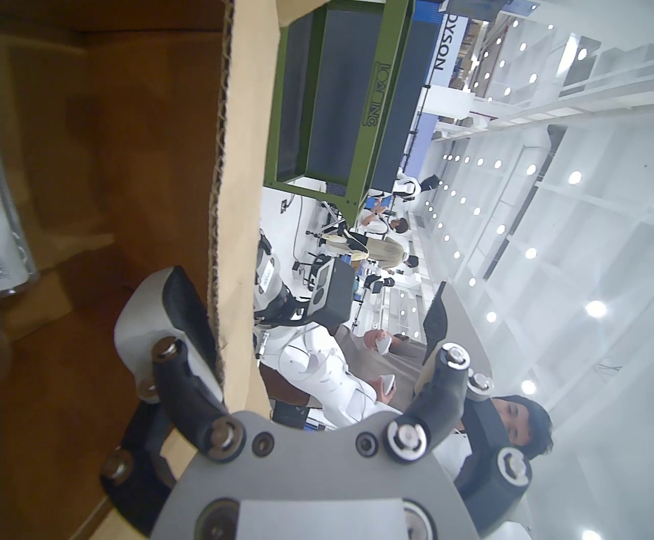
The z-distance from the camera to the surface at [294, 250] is 282.3 centimeters.
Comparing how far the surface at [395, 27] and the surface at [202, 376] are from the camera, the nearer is the surface at [202, 376].
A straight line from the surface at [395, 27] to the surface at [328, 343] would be 79.9 centimeters long.
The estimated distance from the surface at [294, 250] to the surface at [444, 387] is 278.2 centimeters.
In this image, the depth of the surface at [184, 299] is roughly 9.5 centimeters.
